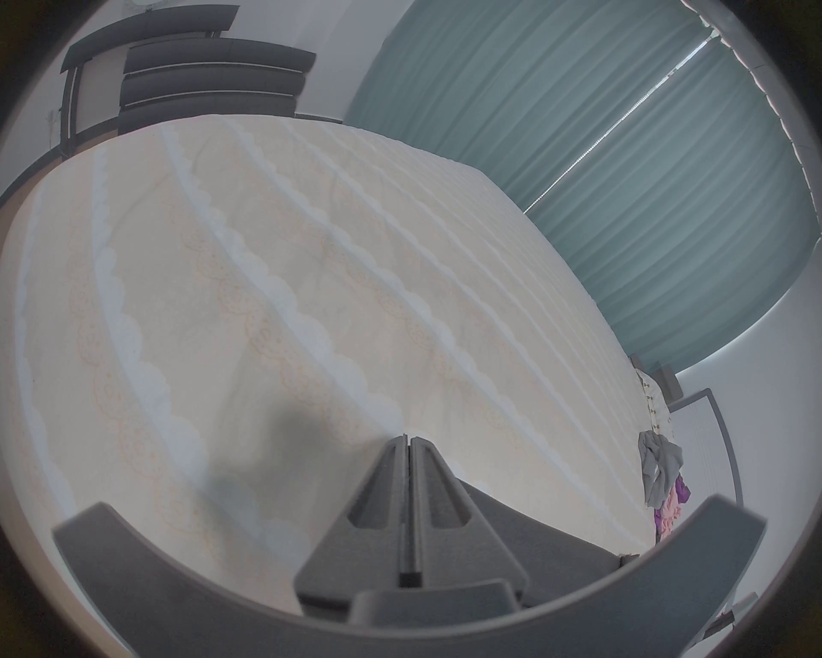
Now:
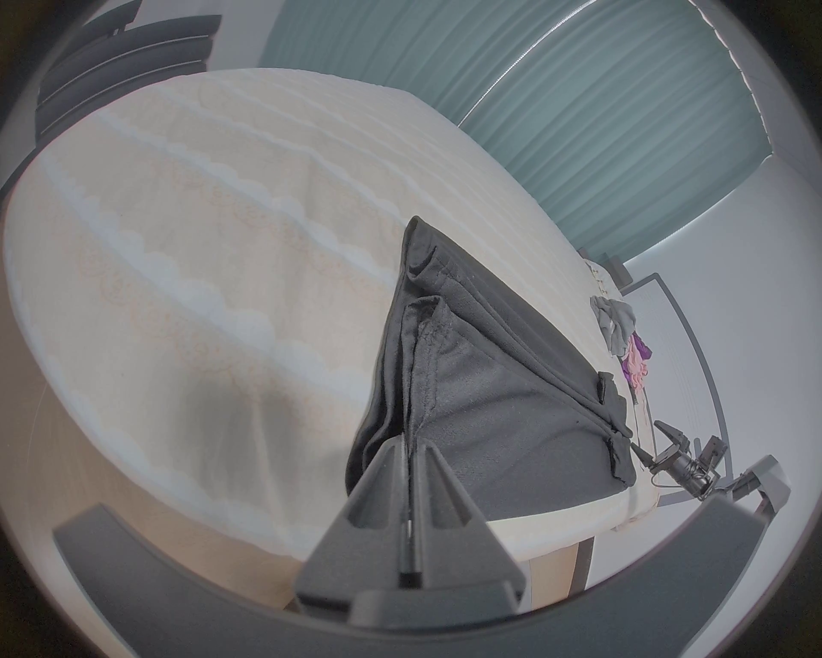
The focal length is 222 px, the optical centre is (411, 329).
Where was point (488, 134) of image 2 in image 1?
[555, 223]
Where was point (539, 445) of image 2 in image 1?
out of view
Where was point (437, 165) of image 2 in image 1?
[495, 282]
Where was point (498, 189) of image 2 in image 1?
[562, 303]
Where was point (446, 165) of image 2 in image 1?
[507, 281]
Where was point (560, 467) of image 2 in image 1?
out of view
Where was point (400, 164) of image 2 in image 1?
[439, 293]
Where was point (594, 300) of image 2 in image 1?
[642, 437]
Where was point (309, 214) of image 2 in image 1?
[223, 452]
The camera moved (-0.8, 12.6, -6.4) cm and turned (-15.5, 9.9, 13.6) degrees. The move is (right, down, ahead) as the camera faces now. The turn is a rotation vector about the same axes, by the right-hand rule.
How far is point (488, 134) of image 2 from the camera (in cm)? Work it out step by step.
Same point in image 1: (555, 223)
Lens distortion: too large to triangulate
Depth ≈ 110.5 cm
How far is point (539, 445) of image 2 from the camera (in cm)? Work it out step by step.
Same point in image 1: out of view, so can't triangulate
Depth ≈ 16.5 cm
